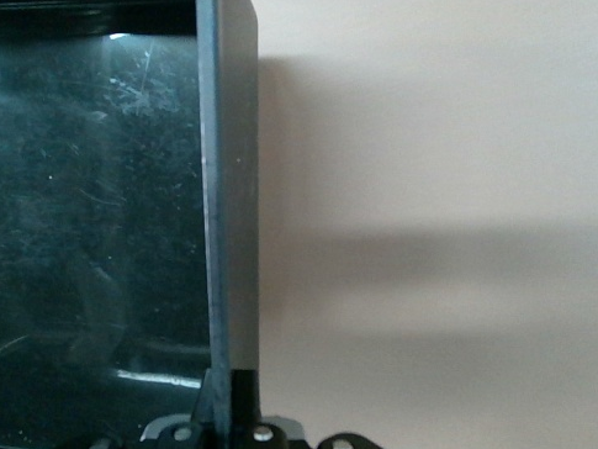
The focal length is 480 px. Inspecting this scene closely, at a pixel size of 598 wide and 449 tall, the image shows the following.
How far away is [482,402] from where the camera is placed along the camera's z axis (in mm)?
280

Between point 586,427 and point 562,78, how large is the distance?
0.635 ft

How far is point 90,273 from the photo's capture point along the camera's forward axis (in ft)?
0.75

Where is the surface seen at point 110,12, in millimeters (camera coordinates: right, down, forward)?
(-82, -92, 201)

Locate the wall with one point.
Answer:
(231, 175)

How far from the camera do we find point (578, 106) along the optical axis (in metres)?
0.26

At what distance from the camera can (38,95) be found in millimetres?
210

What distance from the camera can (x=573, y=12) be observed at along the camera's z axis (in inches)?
9.87

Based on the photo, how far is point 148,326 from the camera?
234 mm

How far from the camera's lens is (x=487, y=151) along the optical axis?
0.26 m

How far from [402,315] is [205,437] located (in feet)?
0.58

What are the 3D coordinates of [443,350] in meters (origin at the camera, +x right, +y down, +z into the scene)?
(0.082, 0.072, 0.277)

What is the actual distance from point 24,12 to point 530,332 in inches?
11.91

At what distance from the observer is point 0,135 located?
0.21 metres

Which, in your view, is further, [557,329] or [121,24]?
[557,329]

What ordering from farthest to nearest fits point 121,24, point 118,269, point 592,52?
point 592,52 → point 118,269 → point 121,24

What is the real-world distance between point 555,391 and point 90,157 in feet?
0.91

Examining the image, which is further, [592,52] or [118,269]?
[592,52]
